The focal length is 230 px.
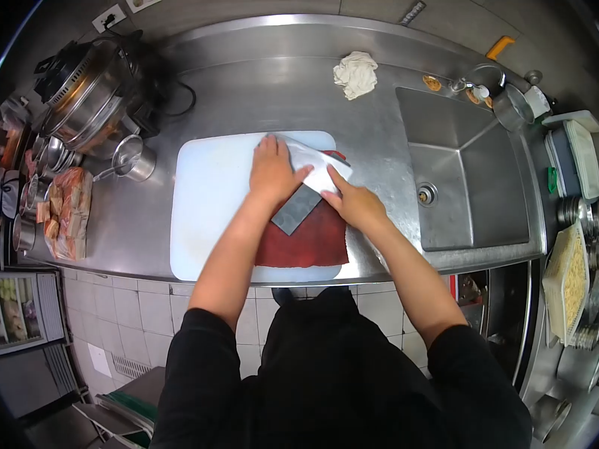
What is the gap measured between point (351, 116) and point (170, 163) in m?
0.53

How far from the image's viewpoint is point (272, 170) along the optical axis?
426 mm

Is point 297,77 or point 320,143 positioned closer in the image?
point 320,143

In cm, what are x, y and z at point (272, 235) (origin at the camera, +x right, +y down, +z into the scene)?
(-5.7, 2.4, 49.1)

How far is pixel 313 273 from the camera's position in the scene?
19.08 inches

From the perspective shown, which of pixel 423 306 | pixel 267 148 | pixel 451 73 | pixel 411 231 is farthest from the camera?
pixel 451 73

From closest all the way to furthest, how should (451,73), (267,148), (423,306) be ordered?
(423,306)
(267,148)
(451,73)

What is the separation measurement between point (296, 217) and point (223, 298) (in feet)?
0.75

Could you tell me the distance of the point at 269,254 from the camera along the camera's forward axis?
1.580 feet

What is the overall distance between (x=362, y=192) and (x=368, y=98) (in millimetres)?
367

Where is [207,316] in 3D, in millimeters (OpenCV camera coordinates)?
(-125, 123, 276)

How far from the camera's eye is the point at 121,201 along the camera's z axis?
1.828 feet

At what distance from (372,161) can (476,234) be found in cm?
77.7

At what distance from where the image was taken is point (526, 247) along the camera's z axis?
1.660 feet

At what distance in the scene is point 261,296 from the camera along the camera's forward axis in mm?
1379

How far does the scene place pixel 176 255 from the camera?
19.12 inches

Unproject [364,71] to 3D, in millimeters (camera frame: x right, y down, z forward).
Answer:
(194, -474, 574)

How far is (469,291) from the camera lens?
1.01 m

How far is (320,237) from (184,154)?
0.41m

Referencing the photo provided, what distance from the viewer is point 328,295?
2.661ft

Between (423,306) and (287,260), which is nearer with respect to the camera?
(423,306)

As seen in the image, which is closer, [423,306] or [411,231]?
[423,306]

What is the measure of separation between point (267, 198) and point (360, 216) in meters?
0.17
